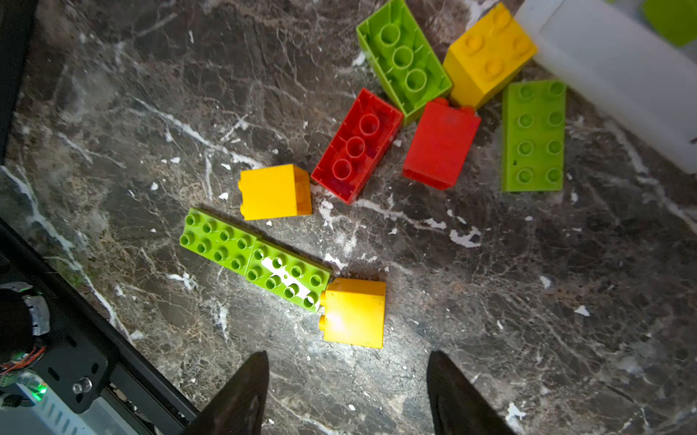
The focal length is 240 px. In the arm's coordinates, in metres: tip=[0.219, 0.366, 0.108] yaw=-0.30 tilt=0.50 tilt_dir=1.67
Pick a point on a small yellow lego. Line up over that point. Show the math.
Small yellow lego: pixel (274, 189)
Spot straight below the gripper: (363, 309)
Gap right in the picture ~ -0.059 m
Gap up in the picture ~ 0.073 m
Picture right, in the arm's axes = (cos(yaw), sin(yaw)) = (cos(-0.30), sin(-0.30)) = (0.955, -0.296)
Picture up, in the arm's axes = (-sin(yaw), cos(yaw)) = (0.296, 0.955)
Move = gap right * picture right + gap up * picture up = -0.059 * (0.955, -0.296) + 0.073 * (0.296, 0.955) = (-0.035, 0.087) m
Target = tip + move = (0.219, 0.366) + (-0.035, 0.087) = (0.184, 0.453) m
Distance to move = sqrt((-0.035)**2 + 0.087**2) = 0.094 m
Lined up to begin with (within 0.02 m)? 0.094 >= 0.02, so no
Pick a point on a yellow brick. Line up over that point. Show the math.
Yellow brick: pixel (490, 53)
Spot straight below the gripper: (363, 309)
Gap right in the picture ~ 0.068 m
Gap up in the picture ~ 0.135 m
Picture right, in the arm's axes = (cos(yaw), sin(yaw)) = (cos(-0.30), sin(-0.30)) = (0.955, -0.296)
Picture up, in the arm's axes = (-sin(yaw), cos(yaw)) = (0.296, 0.955)
Move = gap right * picture right + gap up * picture up = 0.068 * (0.955, -0.296) + 0.135 * (0.296, 0.955) = (0.105, 0.109) m
Target = tip + move = (0.219, 0.366) + (0.105, 0.109) = (0.324, 0.475) m
Distance to move = sqrt(0.105**2 + 0.109**2) = 0.151 m
Lined up to begin with (within 0.02 m)? 0.151 >= 0.02, so no
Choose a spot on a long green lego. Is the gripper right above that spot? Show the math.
Long green lego: pixel (533, 100)
Spot straight below the gripper: (363, 309)
Gap right in the picture ~ 0.103 m
Gap up in the picture ~ 0.123 m
Picture right, in the arm's axes = (cos(yaw), sin(yaw)) = (cos(-0.30), sin(-0.30)) = (0.955, -0.296)
Picture up, in the arm's axes = (-sin(yaw), cos(yaw)) = (0.296, 0.955)
Move = gap right * picture right + gap up * picture up = 0.103 * (0.955, -0.296) + 0.123 * (0.296, 0.955) = (0.135, 0.087) m
Target = tip + move = (0.219, 0.366) + (0.135, 0.087) = (0.354, 0.453) m
Distance to move = sqrt(0.135**2 + 0.087**2) = 0.161 m
Lined up (within 0.02 m)? 0.161 >= 0.02, so no
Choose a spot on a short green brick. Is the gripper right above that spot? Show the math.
Short green brick: pixel (284, 274)
Spot straight below the gripper: (363, 309)
Gap right in the picture ~ -0.064 m
Gap up in the picture ~ 0.015 m
Picture right, in the arm's axes = (cos(yaw), sin(yaw)) = (cos(-0.30), sin(-0.30)) = (0.955, -0.296)
Picture up, in the arm's axes = (-sin(yaw), cos(yaw)) = (0.296, 0.955)
Move = gap right * picture right + gap up * picture up = -0.064 * (0.955, -0.296) + 0.015 * (0.296, 0.955) = (-0.057, 0.033) m
Target = tip + move = (0.219, 0.366) + (-0.057, 0.033) = (0.162, 0.399) m
Distance to move = sqrt((-0.057)**2 + 0.033**2) = 0.066 m
Lined up (within 0.02 m)? 0.066 >= 0.02, so no
